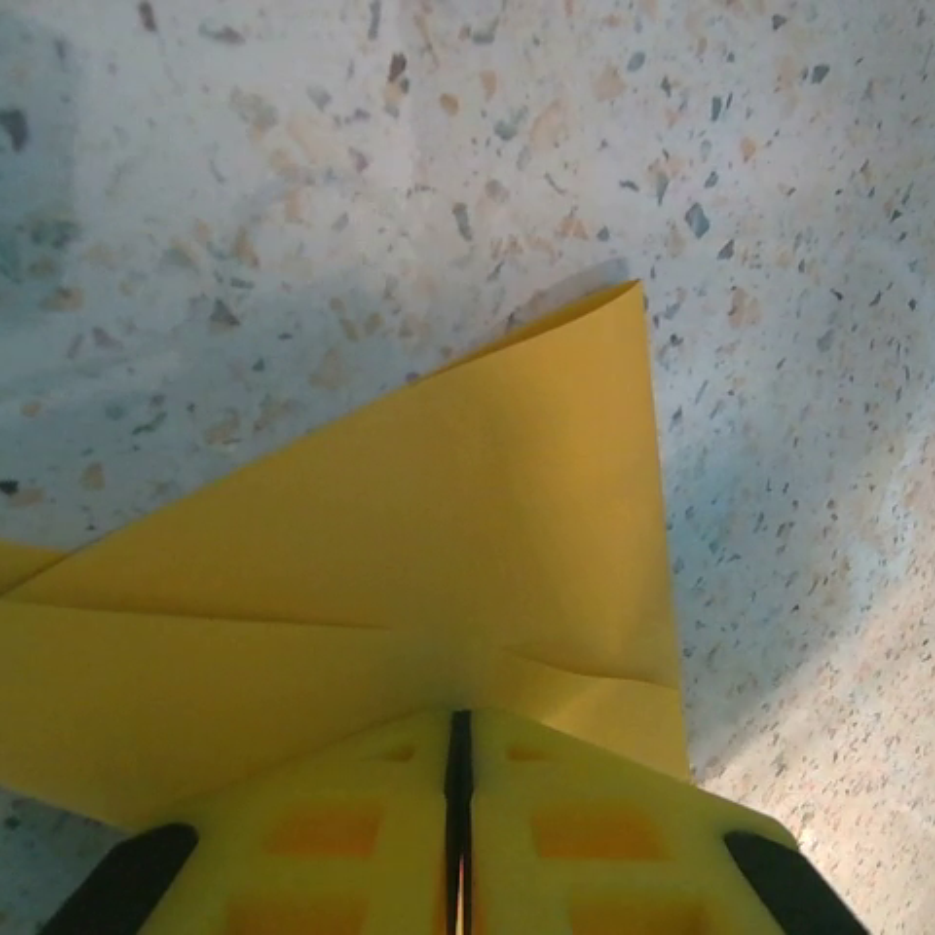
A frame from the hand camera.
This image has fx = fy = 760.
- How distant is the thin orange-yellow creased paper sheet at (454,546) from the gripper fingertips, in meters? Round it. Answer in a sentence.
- The gap from the gripper tips to the thin orange-yellow creased paper sheet at (454,546) is around 0.03 m.
